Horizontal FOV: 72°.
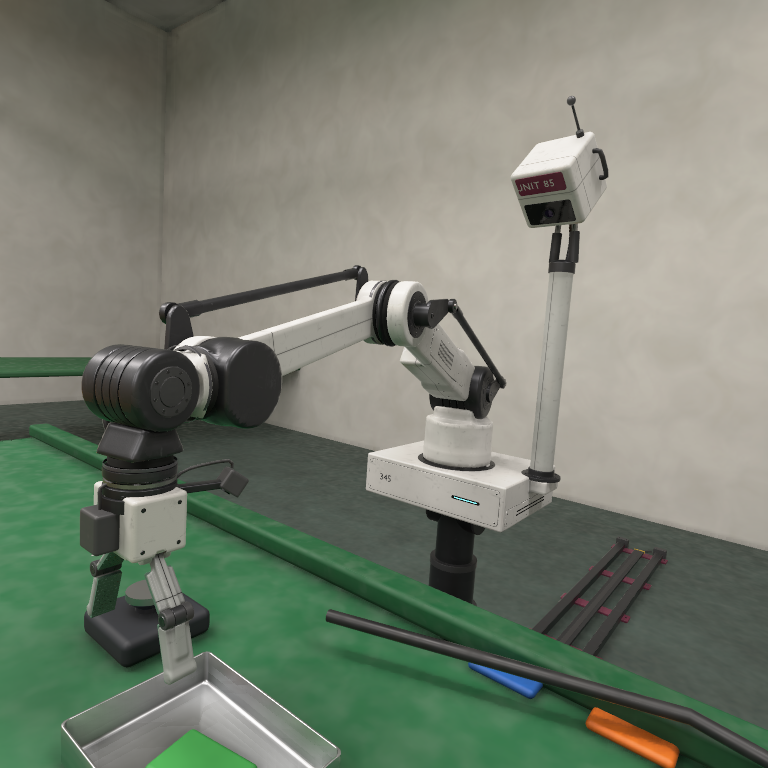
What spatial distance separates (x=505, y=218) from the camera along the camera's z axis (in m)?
4.54

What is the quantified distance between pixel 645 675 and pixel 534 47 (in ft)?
14.86

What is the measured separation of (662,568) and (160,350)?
3405mm

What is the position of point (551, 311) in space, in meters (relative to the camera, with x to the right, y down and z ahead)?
(0.376, -0.163, 1.179)

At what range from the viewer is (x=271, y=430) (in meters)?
6.24

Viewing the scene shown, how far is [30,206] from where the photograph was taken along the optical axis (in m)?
6.65

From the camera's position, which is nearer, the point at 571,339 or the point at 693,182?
the point at 693,182

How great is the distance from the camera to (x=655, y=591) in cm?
279.8

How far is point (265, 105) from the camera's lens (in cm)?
643.5

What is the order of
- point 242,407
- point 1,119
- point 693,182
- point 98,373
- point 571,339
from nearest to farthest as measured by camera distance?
point 98,373
point 242,407
point 693,182
point 571,339
point 1,119

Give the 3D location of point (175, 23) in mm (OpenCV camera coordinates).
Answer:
(-2968, -5131, 7472)

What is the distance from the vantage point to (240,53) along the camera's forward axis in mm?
6695

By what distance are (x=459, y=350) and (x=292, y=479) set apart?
345.0cm

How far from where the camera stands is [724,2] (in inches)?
138.26

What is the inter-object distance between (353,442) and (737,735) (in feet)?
17.35

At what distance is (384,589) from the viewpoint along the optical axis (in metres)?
0.80

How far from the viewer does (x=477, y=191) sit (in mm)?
4699

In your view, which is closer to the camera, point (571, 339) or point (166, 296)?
point (571, 339)

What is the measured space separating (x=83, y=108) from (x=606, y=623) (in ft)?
27.23

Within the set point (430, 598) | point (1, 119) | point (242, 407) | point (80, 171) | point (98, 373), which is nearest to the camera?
point (98, 373)

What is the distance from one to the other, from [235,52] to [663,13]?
5196mm

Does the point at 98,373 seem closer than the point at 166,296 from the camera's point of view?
Yes

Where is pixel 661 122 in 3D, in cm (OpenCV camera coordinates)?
(199.4, -187.9, 377.2)
